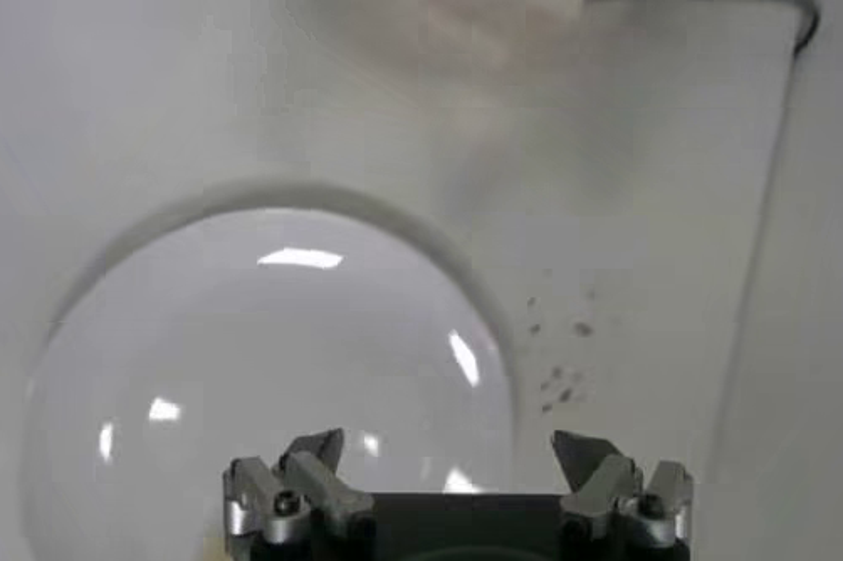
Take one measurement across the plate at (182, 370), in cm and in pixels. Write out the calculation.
Real span ≈ 30.5 cm
Edge pixels: (23, 483), (473, 308)
Span in the image = √((473 − 23)² + (483 − 308)²) = 483 px
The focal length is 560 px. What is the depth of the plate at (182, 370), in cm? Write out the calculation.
Depth = focal length × real span / span in the image = 560 × 30.5 / 483 = 35.4 cm
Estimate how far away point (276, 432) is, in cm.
38.3
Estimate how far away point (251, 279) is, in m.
0.369
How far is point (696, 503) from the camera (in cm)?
49.8
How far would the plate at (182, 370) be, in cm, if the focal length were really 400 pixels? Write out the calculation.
Depth = focal length × real span / span in the image = 400 × 30.5 / 483 = 25.3 cm
